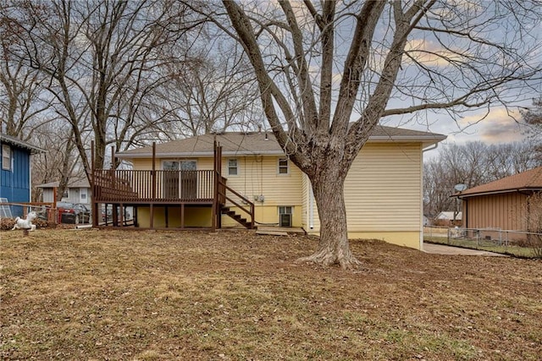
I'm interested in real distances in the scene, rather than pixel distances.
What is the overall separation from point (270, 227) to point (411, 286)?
297 inches

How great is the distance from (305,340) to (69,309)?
2.92 meters

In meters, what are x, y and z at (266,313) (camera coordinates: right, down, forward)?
(-0.06, 1.67, 4.35)

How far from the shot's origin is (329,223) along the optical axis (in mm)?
6809

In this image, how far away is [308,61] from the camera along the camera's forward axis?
4.98 metres

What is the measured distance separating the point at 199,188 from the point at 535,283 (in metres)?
9.90

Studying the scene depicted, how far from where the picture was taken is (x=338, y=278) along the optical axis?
5914 millimetres

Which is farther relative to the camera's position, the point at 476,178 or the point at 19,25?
the point at 476,178

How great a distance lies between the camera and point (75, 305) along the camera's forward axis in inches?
173

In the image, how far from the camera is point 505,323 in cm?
436

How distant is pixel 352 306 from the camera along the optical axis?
184 inches

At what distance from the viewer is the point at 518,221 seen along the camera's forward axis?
16.0 m

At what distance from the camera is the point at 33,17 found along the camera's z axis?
1351cm

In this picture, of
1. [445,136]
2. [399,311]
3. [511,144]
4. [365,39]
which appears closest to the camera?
[399,311]

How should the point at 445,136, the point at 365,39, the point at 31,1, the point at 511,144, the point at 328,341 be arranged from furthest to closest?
the point at 511,144 → the point at 31,1 → the point at 445,136 → the point at 365,39 → the point at 328,341

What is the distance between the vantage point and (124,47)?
16.8m

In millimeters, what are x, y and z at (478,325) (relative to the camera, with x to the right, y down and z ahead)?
(2527, 1778, 4238)

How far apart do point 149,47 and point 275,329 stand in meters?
12.5

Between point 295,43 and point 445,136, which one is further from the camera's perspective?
point 445,136

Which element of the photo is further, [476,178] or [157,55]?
[476,178]

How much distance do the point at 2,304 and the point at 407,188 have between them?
11.2 metres

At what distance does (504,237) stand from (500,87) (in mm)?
13360

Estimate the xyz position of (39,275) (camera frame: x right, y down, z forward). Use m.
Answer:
(-3.75, 1.54, 5.62)
